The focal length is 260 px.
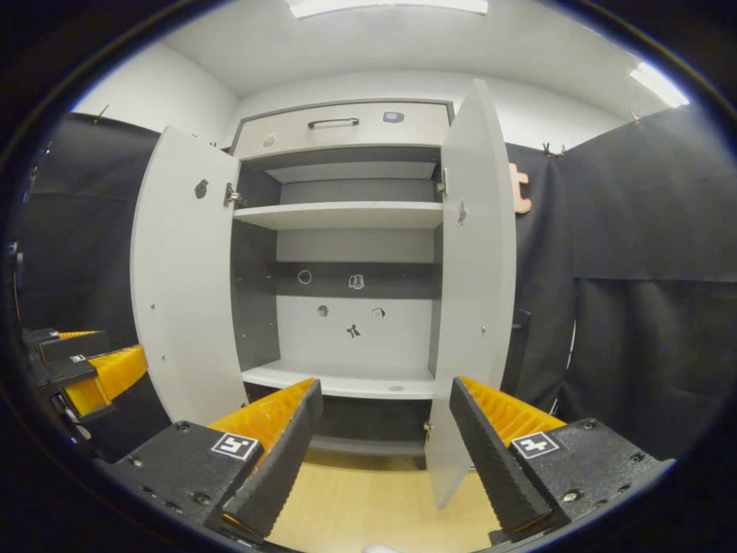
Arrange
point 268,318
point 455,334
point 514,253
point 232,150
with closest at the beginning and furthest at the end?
point 514,253
point 455,334
point 232,150
point 268,318

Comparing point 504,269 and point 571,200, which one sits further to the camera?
point 571,200

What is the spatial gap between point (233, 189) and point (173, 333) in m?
0.381

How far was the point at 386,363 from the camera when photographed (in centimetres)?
81.9

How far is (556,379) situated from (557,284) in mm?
567

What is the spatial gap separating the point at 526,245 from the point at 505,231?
37.09 inches

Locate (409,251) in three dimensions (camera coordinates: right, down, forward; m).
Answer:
(0.128, -0.089, 0.782)

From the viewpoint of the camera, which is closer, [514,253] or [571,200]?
[514,253]

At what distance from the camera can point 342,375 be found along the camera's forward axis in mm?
670

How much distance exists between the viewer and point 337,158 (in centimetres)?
56.2

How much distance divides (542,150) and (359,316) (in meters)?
1.316

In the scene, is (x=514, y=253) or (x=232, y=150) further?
(x=232, y=150)

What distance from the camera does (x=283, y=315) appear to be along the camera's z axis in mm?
859

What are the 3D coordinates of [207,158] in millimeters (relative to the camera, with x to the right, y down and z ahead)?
(-332, -275, 386)

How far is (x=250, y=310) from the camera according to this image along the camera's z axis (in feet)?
2.137

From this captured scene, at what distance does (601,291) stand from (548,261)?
1.003 ft

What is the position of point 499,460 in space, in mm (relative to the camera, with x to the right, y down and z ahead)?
(47, 76, 59)

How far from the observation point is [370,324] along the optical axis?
2.700 ft

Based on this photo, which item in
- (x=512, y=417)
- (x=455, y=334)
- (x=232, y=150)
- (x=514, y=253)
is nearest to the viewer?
(x=512, y=417)

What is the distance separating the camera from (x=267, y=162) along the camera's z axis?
545mm

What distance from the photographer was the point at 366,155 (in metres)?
0.542

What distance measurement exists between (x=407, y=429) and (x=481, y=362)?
23.57 inches

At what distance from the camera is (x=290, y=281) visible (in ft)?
2.785
